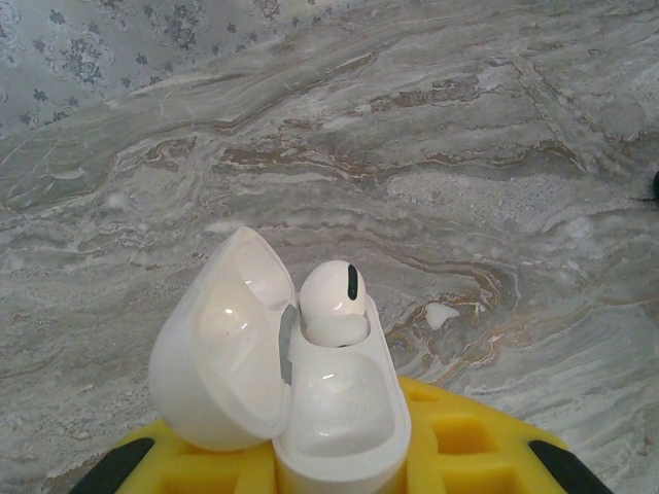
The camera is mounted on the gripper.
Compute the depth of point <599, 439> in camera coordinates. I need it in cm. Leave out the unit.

21.8

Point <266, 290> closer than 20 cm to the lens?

yes

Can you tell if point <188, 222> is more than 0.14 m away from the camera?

yes

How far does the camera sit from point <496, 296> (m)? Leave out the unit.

0.273

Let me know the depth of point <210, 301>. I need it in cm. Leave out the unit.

6.4

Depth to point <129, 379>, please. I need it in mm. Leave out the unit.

257

